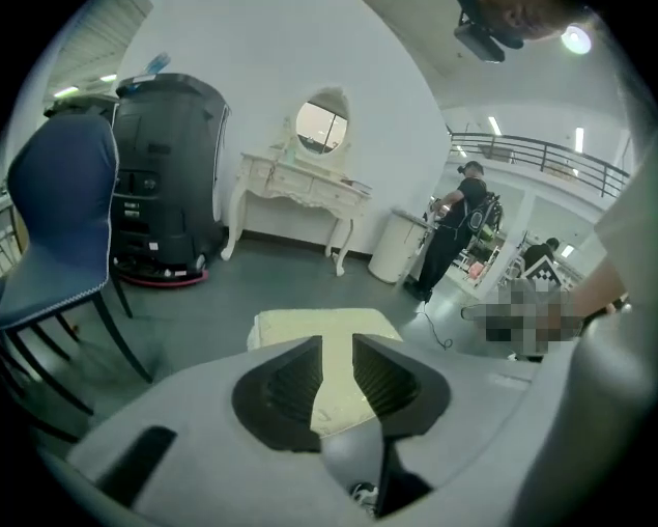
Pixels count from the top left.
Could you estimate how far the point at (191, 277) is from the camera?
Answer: 69.8 cm
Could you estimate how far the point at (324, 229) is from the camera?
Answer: 165.9 cm
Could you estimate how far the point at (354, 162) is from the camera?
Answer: 134.4 cm
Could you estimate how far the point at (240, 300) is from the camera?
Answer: 80.9 cm
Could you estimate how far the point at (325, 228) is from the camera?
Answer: 165.6 cm
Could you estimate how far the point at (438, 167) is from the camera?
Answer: 165.7 cm
